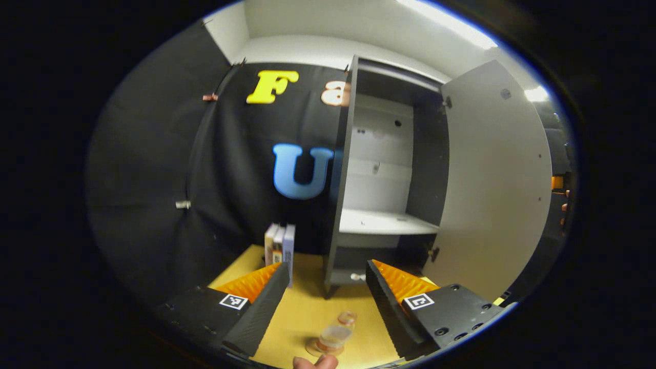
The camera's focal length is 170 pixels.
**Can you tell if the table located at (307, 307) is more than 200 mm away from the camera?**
Yes.

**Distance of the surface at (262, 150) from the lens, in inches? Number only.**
30.5

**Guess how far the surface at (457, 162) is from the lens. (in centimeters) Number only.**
39.8

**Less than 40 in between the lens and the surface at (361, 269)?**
Yes.

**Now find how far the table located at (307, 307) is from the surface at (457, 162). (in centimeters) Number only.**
72.4

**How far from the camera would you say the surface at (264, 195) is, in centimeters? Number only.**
78.8

